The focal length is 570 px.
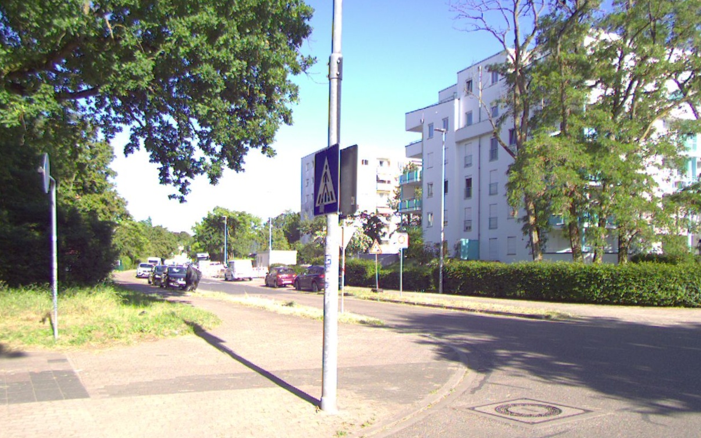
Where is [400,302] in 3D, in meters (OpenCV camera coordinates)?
(1.91, 3.19, 22.67)

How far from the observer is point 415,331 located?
542 inches

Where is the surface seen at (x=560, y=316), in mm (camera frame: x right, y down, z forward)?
(6455, 2941, 18250)

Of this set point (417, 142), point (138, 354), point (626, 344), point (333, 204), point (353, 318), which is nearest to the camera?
point (333, 204)

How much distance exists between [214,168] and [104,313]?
5.68 m

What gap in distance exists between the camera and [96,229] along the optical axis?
2787cm

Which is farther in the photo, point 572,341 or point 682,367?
point 572,341

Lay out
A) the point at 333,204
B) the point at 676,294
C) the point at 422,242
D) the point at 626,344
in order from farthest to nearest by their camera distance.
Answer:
1. the point at 422,242
2. the point at 676,294
3. the point at 626,344
4. the point at 333,204

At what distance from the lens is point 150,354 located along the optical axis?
8951 millimetres

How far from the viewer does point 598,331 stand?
45.6ft

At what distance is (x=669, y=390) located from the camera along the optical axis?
25.0ft

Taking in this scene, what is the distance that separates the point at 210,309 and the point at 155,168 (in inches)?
323

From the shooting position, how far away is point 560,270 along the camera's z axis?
2482 cm

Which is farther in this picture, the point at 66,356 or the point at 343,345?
the point at 343,345

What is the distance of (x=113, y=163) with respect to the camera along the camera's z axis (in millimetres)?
44038

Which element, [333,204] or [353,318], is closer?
[333,204]

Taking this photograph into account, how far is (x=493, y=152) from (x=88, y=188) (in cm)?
3336

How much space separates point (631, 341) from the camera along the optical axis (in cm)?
1218

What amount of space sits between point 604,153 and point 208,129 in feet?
61.2

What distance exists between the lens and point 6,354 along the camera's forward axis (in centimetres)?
842

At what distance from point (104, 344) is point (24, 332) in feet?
4.72

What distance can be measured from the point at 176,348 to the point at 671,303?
19695 millimetres

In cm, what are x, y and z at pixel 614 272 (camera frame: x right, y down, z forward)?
(1010, 204, 2309)
